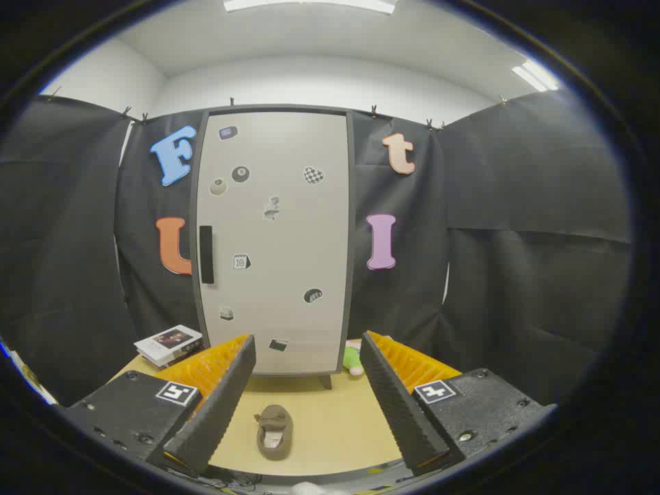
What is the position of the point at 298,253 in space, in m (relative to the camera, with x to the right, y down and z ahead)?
(-0.073, 0.015, 0.506)

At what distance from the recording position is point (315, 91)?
0.99m

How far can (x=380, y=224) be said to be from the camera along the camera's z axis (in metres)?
1.07

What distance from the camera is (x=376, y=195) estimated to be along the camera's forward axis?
1.07 metres

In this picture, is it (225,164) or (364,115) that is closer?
(225,164)

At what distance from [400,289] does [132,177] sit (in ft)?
5.34

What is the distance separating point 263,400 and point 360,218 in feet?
3.17

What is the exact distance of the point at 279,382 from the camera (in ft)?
2.09

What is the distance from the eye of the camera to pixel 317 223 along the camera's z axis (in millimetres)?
507

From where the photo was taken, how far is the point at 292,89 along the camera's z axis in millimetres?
962

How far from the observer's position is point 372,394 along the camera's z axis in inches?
22.74

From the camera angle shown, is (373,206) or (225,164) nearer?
(225,164)

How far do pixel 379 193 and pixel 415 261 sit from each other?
45.0cm

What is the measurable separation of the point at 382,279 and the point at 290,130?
2.960ft

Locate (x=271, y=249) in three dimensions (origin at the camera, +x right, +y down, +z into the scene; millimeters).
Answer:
(-133, 4, 492)

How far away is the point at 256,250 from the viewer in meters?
0.48

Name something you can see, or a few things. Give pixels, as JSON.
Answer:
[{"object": "table", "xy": [337, 426]}]

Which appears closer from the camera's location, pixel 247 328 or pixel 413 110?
pixel 247 328
